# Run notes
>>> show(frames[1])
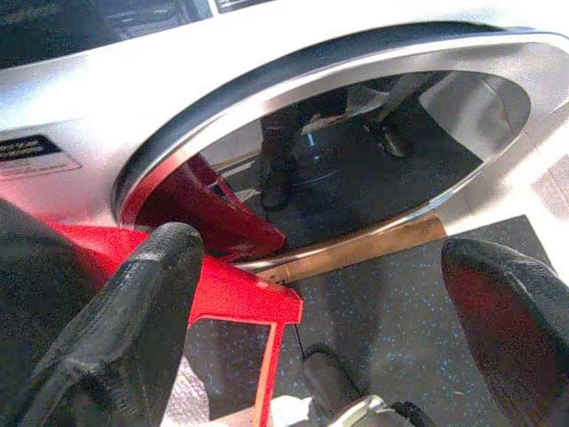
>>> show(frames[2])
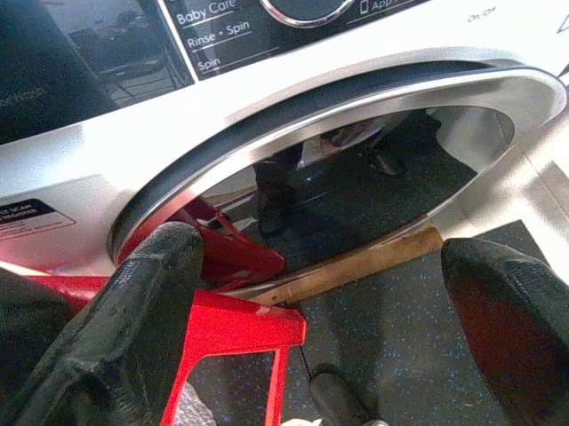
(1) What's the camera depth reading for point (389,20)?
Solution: 17.8 centimetres.
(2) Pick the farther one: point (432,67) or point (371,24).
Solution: Point (432,67).
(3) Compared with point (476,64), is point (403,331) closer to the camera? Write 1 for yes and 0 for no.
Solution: 0
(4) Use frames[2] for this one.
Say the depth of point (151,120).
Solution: 18.3 centimetres.
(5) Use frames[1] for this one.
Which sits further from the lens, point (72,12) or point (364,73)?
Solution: Point (364,73).
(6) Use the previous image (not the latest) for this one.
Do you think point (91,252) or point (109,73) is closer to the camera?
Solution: Point (109,73).
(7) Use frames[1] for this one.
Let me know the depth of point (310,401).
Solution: 61.0 centimetres.
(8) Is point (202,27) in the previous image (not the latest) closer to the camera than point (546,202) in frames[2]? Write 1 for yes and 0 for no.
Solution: 1
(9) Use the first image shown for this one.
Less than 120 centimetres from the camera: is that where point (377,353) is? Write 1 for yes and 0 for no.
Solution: 1
